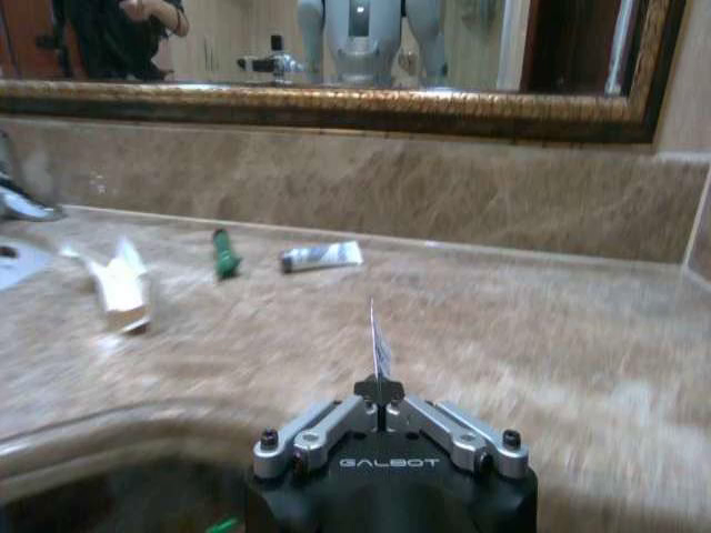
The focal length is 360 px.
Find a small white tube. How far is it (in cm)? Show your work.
Location: (341, 254)
Edge pixels: (281, 261), (360, 252)
Apparent size = √((360 - 281)² + (261 - 252)²) = 80 px
Real size ≈ 11.5 cm
Distance from the camera = focal length · real size / apparent size = 360 · 11.5 / 80 = 51.8 cm
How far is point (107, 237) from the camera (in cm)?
58.9
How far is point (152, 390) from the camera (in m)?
0.295
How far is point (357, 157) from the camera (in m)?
0.589
